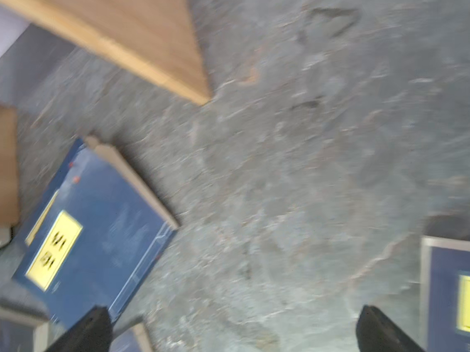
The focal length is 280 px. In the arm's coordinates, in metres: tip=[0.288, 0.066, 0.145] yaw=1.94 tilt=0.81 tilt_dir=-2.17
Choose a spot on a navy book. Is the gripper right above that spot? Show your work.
Navy book: pixel (97, 233)
Where the gripper would land: (322, 263)
Error right in the image ≈ -0.229 m
Error up in the image ≈ 0.017 m
Image right, in the arm's axes = (cos(yaw), sin(yaw)) = (cos(1.94), sin(1.94)) = (-0.361, 0.933)
Image up, in the arm's axes = (-sin(yaw), cos(yaw)) = (-0.933, -0.361)
Move = error right × image right + error up × image up = -0.229 × (-0.361, 0.933) + 0.017 × (-0.933, -0.361) = (0.067, -0.220) m
Goal = tip + move = (0.288, 0.066) + (0.067, -0.220) = (0.355, -0.154) m
Distance to move = √(0.067² + (-0.220)²) = 0.230 m
Lined up (within 0.02 m)? 0.230 ≥ 0.02, so no
